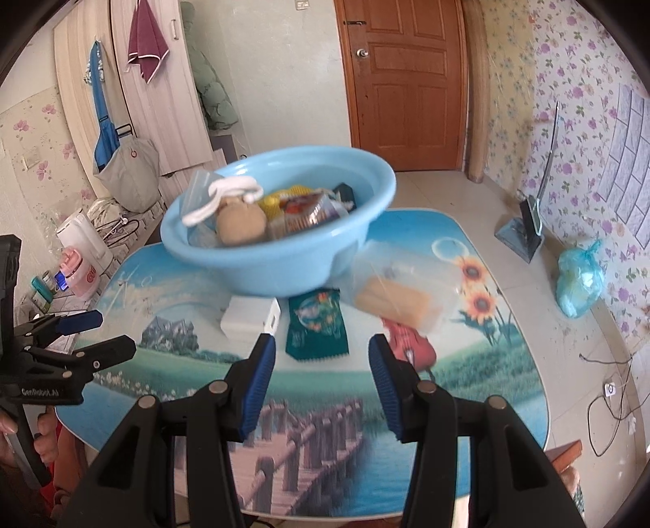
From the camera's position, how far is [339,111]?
1.350 m

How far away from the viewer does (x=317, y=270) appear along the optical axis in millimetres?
218

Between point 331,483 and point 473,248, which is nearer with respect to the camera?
point 331,483

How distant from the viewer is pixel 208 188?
0.782 ft

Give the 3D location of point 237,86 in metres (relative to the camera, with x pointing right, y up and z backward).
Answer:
(-0.524, 1.160, -1.156)

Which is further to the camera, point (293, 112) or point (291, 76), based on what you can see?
point (293, 112)

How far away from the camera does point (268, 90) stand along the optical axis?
1209 mm

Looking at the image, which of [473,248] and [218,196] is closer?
[218,196]

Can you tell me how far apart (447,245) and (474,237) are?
3.416ft

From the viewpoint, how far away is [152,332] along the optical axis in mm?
240

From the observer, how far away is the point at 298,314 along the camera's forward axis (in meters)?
0.226

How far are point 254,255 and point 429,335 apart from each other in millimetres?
160

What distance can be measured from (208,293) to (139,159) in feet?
2.862

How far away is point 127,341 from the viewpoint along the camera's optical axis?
13.7 centimetres

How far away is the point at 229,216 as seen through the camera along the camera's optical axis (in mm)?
188

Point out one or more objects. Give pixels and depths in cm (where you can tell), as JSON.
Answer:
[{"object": "green sachet", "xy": [317, 325], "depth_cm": 21.4}, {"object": "white charger", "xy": [250, 317], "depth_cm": 20.9}, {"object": "blue basin", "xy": [284, 264]}, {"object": "counter", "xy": [325, 427], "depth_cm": 15.8}]

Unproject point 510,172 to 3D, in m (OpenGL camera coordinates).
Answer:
(1.215, 0.659, -1.166)

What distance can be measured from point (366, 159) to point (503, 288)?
3.130ft
